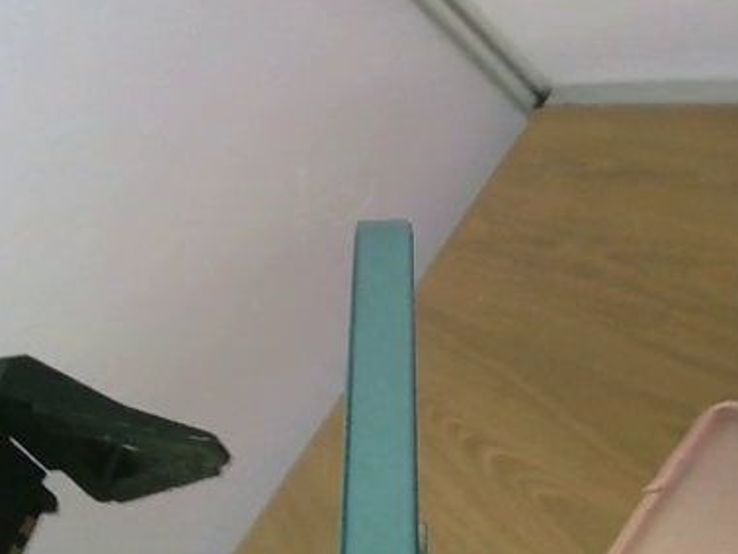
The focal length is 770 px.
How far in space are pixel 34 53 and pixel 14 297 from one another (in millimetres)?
195

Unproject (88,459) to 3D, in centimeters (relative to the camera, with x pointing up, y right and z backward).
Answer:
(-6.3, -9.6, -26.0)

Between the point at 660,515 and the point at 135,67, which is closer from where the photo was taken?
the point at 660,515

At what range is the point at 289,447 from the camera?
29.78 inches

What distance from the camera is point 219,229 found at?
700 millimetres

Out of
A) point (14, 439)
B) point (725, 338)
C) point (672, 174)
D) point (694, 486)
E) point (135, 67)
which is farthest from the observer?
point (135, 67)

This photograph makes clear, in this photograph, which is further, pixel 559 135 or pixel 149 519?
pixel 149 519

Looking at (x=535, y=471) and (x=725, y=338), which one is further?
(x=535, y=471)

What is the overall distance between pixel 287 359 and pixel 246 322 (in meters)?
0.06

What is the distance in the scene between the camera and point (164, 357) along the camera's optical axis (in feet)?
2.30

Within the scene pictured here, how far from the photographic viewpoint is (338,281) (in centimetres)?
75.0

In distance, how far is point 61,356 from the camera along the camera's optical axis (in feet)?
2.19

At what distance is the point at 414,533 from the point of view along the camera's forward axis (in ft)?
0.23

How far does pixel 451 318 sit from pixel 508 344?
87 millimetres

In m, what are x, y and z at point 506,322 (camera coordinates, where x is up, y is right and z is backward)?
(-0.036, 0.105, -0.578)

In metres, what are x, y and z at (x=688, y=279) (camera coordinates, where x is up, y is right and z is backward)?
(-0.002, 0.194, -0.461)

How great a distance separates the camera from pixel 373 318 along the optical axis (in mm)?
86

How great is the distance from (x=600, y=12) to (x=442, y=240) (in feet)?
0.88

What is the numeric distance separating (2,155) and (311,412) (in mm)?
355

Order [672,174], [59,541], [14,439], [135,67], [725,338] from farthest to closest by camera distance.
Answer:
1. [59,541]
2. [135,67]
3. [672,174]
4. [725,338]
5. [14,439]

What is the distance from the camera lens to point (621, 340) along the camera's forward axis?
1.557 ft

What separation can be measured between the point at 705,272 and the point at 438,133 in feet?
1.18

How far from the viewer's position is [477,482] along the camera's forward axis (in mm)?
501
